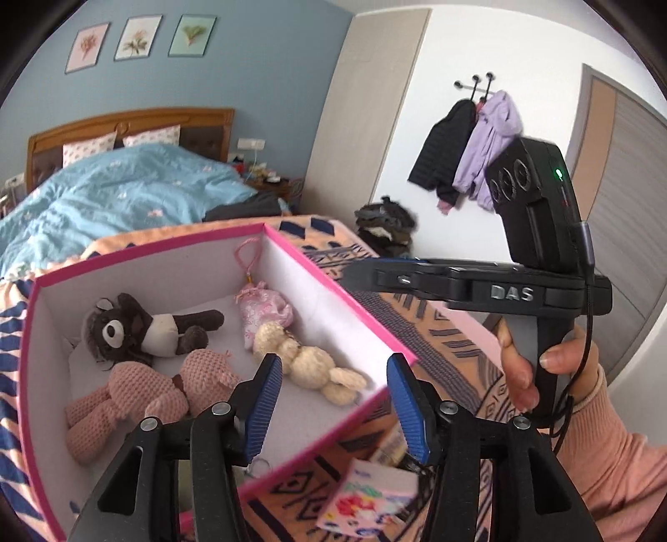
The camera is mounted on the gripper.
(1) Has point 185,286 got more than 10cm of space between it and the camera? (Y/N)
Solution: Y
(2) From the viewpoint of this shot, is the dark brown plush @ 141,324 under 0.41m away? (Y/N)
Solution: Y
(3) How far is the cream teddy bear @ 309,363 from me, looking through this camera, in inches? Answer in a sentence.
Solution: Along the camera's viewing axis, the cream teddy bear @ 309,363 is 9.1in out.
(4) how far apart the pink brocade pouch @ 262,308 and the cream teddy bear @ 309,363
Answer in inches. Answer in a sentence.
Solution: The distance of the pink brocade pouch @ 262,308 from the cream teddy bear @ 309,363 is about 3.4in.
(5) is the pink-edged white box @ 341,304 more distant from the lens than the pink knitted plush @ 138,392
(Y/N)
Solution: Y
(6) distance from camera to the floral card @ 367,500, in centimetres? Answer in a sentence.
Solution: Looking through the camera, the floral card @ 367,500 is about 13.4cm away.
